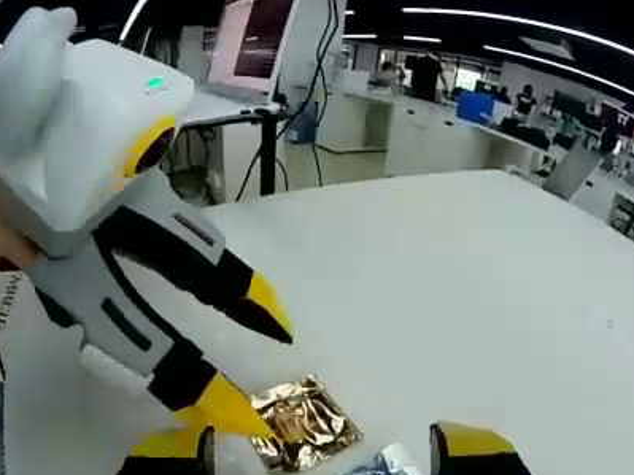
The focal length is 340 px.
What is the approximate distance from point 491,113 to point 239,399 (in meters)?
2.857

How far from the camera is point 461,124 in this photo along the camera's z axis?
89.07 inches

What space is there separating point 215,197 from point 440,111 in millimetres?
1951

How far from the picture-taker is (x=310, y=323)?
281 millimetres

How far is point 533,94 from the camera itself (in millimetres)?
4274

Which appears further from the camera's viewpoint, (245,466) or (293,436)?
(293,436)

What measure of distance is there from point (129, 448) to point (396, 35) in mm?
5981

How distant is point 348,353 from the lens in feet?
0.828

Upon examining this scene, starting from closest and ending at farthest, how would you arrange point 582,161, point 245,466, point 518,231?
point 245,466
point 518,231
point 582,161

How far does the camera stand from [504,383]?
227mm

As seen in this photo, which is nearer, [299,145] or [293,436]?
[293,436]

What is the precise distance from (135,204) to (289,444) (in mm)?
164

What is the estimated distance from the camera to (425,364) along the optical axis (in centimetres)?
24.6

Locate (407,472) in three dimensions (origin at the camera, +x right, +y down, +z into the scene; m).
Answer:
(0.055, 0.139, 0.159)

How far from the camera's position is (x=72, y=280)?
103mm

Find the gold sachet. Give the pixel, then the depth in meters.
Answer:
[304,420], 0.195 meters

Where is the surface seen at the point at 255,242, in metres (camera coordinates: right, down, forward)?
(-0.074, 0.005, 0.396)

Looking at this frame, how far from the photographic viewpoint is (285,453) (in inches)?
6.76
